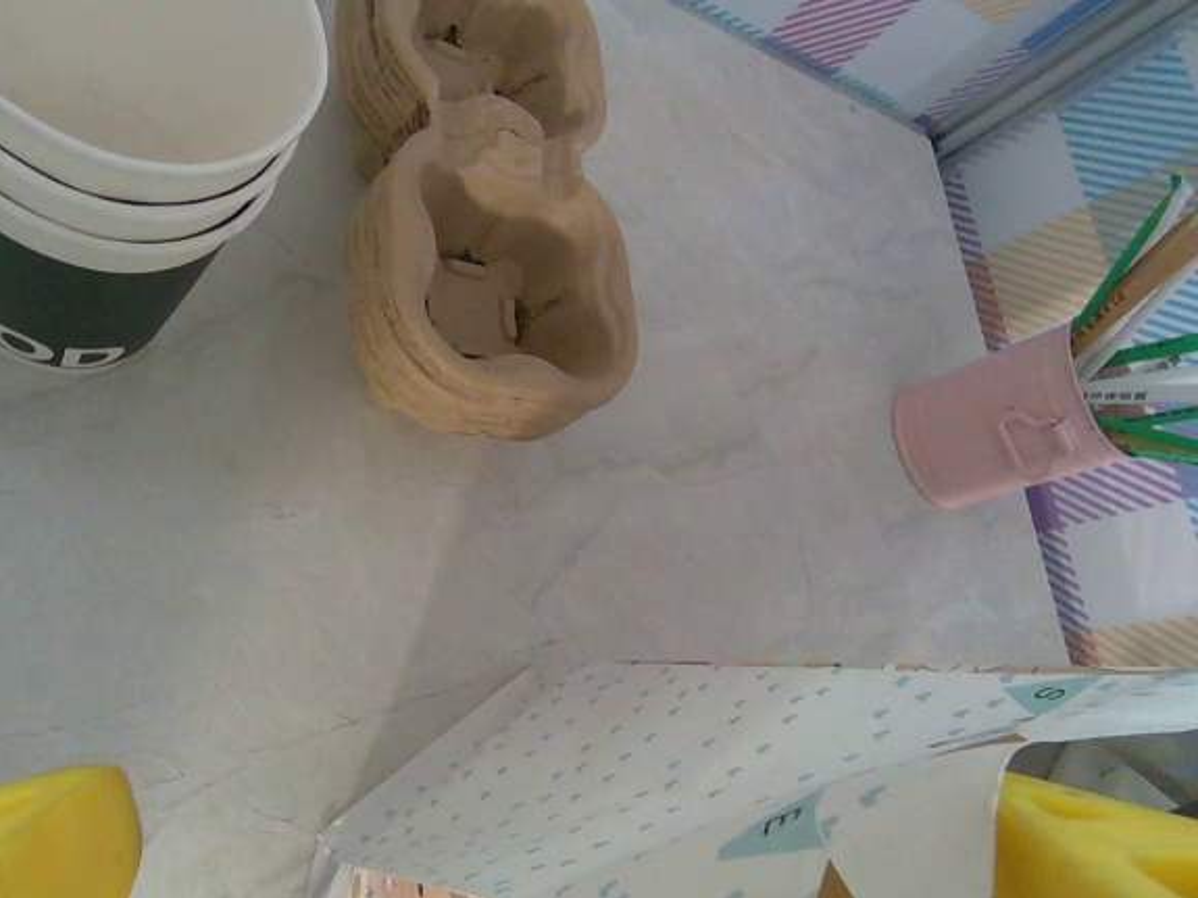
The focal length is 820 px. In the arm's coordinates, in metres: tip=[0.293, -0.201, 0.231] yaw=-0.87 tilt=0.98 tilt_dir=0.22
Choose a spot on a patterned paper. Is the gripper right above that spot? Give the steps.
Patterned paper: pixel (649, 817)
Where the gripper would land: (143, 823)
Error right in the image ≈ 0.065 m
Error up in the image ≈ -0.001 m
Image right, in the arm's axes = (cos(yaw), sin(yaw)) = (cos(-0.87), sin(-0.87)) = (0.645, -0.764)
Image up, in the arm's axes = (-sin(yaw), cos(yaw)) = (0.764, 0.645)
Move = error right · image right + error up · image up = 0.065 · (0.645, -0.764) + (-0.001) · (0.764, 0.645) = (0.041, -0.050) m
New position = tip + move = (0.293, -0.201) + (0.041, -0.050) = (0.334, -0.251) m
Distance to move = √(0.041² + (-0.050)²) = 0.065 m
Lined up (within 0.02 m)? 0.065 ≥ 0.02, so no
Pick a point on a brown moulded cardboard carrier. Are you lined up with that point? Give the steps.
Brown moulded cardboard carrier: pixel (492, 292)
Where the gripper would land: (143, 823)
Error right in the image ≈ 0.095 m
Error up in the image ≈ 0.205 m
Image right, in the arm's axes = (cos(yaw), sin(yaw)) = (cos(-0.87), sin(-0.87)) = (0.645, -0.764)
Image up, in the arm's axes = (-sin(yaw), cos(yaw)) = (0.764, 0.645)
Move = error right · image right + error up · image up = 0.095 · (0.645, -0.764) + 0.205 · (0.764, 0.645) = (0.218, 0.060) m
New position = tip + move = (0.293, -0.201) + (0.218, 0.060) = (0.511, -0.141) m
Distance to move = √(0.218² + 0.060²) = 0.226 m
Lined up (within 0.02 m)? 0.226 ≥ 0.02, so no
